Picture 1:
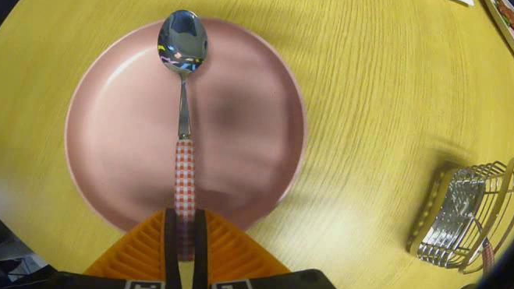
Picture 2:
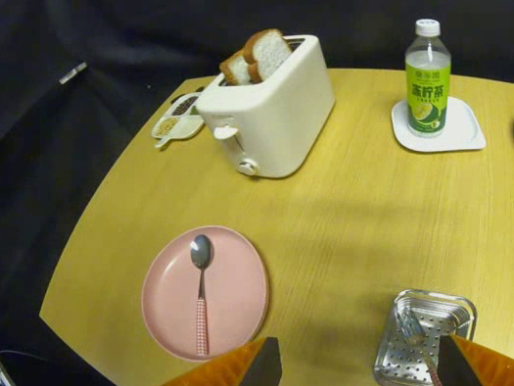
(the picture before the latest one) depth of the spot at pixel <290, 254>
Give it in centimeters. 20 cm
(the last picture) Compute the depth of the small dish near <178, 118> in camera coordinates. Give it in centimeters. 76 cm
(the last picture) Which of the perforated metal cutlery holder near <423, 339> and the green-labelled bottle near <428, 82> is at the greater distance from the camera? the green-labelled bottle
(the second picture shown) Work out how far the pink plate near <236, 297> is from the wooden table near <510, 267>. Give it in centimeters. 34 cm
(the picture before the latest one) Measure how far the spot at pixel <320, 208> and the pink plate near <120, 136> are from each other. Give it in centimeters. 19 cm
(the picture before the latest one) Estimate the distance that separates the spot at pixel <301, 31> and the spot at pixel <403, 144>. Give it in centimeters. 16 cm
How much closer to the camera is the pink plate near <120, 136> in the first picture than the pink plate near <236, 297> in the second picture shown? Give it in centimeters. 19 cm
